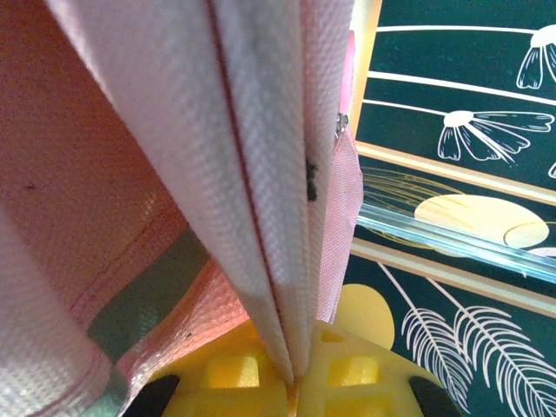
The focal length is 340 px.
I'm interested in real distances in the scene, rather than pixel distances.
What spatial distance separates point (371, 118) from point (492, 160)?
0.649 ft

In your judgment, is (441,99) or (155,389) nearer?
(155,389)

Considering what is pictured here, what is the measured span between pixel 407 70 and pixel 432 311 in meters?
0.561

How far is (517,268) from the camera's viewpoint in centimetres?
77.5

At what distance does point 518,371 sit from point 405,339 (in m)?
0.231

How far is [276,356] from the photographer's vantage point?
0.070m

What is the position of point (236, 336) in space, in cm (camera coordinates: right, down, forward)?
(-0.9, 2.8, 7.6)

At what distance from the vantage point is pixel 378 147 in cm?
60.7

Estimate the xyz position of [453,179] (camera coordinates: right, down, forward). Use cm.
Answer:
(31.6, -5.6, 61.2)

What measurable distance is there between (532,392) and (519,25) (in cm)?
71.9

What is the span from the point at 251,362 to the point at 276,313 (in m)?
0.012

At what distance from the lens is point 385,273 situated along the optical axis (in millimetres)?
813

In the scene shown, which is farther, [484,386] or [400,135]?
[484,386]

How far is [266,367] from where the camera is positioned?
7.0 cm

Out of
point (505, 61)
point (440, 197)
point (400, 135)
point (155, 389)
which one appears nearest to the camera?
point (155, 389)

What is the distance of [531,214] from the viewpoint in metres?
0.623

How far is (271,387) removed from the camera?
0.066 m

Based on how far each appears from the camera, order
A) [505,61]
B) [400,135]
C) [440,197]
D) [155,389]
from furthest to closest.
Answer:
[440,197] > [400,135] > [505,61] > [155,389]

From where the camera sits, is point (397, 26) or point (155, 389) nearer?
point (155, 389)

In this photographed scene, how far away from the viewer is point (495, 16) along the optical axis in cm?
33.9

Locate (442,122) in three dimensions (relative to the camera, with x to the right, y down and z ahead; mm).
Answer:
(242, -127, 496)

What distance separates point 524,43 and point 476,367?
0.652 metres

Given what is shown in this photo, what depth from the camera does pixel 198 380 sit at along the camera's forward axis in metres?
0.066
